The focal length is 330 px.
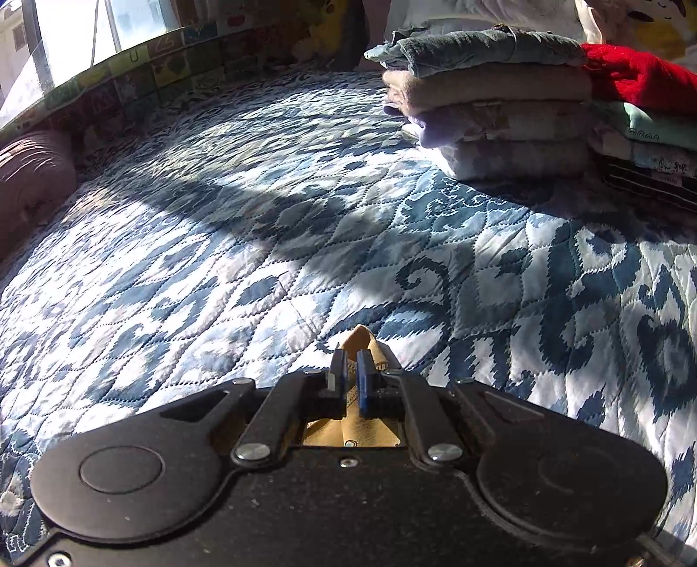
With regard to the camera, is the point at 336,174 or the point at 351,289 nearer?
the point at 351,289

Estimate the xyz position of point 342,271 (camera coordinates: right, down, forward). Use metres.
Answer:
(-0.006, -0.007, 0.258)

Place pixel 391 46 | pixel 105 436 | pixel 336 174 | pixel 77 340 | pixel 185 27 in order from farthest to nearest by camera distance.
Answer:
1. pixel 185 27
2. pixel 336 174
3. pixel 391 46
4. pixel 77 340
5. pixel 105 436

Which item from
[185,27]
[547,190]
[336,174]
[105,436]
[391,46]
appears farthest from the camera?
[185,27]

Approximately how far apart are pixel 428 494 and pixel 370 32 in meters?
1.426

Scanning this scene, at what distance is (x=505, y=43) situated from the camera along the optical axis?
0.745 ft

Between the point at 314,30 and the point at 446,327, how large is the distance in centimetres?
167.4

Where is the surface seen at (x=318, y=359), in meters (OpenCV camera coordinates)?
(-0.020, 0.050, 0.203)

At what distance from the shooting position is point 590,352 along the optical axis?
0.544 feet

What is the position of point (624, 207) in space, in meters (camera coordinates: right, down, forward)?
(0.318, -0.085, 0.269)

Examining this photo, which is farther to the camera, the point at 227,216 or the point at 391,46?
the point at 227,216

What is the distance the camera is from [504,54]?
236 mm

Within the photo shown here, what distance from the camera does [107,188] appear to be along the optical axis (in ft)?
2.031

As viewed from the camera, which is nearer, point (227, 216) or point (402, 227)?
point (402, 227)

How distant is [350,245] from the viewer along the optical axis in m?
0.281

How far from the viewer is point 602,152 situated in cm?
26.0

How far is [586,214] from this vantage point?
0.890ft

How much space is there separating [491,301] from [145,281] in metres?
0.321

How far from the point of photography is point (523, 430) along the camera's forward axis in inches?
2.47

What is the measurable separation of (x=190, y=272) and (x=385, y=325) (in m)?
0.195

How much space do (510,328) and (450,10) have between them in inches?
30.48

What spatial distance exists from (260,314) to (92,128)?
4.885 feet

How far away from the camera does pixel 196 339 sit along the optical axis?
226 millimetres
